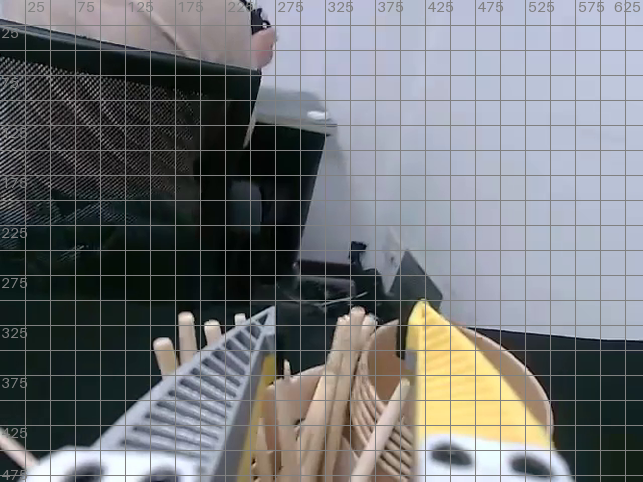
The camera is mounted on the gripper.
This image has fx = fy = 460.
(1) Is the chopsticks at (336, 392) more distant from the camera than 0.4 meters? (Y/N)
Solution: N.
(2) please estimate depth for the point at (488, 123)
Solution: It's 1.031 meters away.
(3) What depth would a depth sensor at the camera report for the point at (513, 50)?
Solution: 0.983 meters from the camera.
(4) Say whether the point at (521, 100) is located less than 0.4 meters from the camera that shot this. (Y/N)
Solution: N.
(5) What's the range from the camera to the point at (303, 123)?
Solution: Somewhere near 1.173 meters.
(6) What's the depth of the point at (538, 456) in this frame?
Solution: Looks like 0.073 meters.
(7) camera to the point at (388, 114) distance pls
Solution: Approximately 1.372 meters.
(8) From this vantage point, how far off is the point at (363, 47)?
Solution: Estimated at 1.302 meters.
